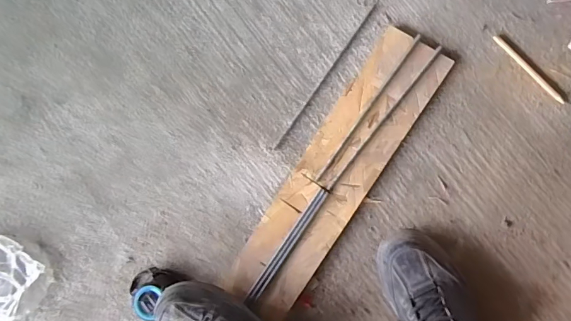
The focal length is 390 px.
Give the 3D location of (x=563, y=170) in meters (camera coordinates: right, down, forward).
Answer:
(0.388, 0.014, 0.521)

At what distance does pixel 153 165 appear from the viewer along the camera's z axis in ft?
2.129

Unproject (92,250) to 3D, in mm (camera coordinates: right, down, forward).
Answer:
(-318, 149, 675)

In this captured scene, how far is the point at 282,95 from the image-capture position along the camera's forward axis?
0.607m

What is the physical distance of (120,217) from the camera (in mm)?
662

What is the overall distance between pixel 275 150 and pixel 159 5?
1.020 ft

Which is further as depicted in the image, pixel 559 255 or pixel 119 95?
pixel 119 95

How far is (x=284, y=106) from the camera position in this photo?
60.5 centimetres

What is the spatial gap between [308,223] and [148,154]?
0.286m

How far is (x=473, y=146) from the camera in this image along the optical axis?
548 millimetres

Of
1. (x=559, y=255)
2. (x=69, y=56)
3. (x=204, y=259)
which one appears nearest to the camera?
(x=559, y=255)

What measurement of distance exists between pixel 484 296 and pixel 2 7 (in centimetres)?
91.5

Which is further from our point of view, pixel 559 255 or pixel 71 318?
pixel 71 318

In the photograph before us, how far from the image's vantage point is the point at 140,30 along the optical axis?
0.666m

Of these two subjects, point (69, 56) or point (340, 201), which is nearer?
point (340, 201)

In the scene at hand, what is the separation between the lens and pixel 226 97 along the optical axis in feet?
2.072

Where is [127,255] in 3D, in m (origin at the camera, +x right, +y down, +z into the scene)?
(-0.256, 0.155, 0.660)

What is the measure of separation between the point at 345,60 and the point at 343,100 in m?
0.063

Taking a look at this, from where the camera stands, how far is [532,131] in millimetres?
531

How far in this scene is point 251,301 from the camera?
59.2cm

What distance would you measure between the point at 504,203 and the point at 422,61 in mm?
234

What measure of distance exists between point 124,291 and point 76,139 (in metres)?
0.266

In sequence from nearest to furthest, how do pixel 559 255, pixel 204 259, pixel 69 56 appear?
pixel 559 255
pixel 204 259
pixel 69 56
